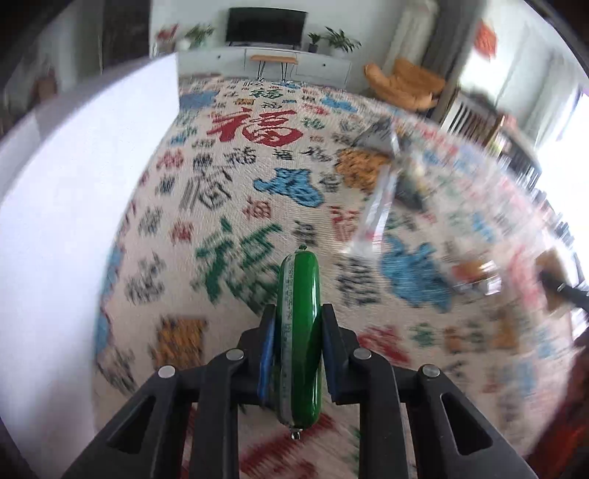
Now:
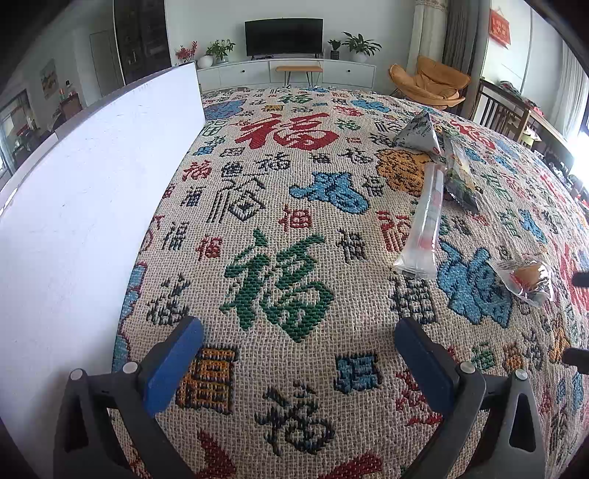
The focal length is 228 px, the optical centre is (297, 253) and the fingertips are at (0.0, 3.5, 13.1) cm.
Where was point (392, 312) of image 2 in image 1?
[339, 292]
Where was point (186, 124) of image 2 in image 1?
[162, 114]
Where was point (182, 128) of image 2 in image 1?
[158, 118]
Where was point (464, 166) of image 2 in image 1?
[419, 169]
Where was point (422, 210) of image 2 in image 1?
[372, 206]
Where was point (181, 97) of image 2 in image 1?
[158, 91]
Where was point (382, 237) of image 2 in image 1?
[333, 228]
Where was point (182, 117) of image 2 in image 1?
[160, 107]
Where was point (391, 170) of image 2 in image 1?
[348, 169]
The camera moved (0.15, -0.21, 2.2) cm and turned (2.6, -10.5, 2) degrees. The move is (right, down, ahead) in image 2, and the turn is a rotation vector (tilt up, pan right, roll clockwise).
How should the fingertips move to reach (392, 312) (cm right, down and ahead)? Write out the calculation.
Match in image 1: (339, 292)
Lens distortion: small
Corrected for the turn = (339, 292) rotated by (-2.6, 10.5, -2) degrees = (386, 303)
Parallax in y = 303 - 312 = -9 px, too small to triangulate
Estimated depth ~ 11.7 cm
Right of the camera ~ 5.3 cm
Down from the camera ~ 3.3 cm
Offset = (right, down, depth) - fingertips = (5.3, 3.3, 11.7) - (0.0, 3.5, 13.1) = (5.3, -0.2, -1.4) cm
Would the fingertips close on that exact spot? no
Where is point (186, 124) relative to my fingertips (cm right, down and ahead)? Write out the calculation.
Match in image 1: (162, 114)
Lens distortion: too large to triangulate
Estimated depth ~ 20.9 cm
Right of the camera ~ -12.9 cm
Down from the camera ~ -15.0 cm
Offset = (right, down, depth) - fingertips = (-12.9, -15.0, 20.9) - (0.0, 3.5, 13.1) = (-12.9, -18.5, 7.8) cm
Would the fingertips close on that exact spot? no
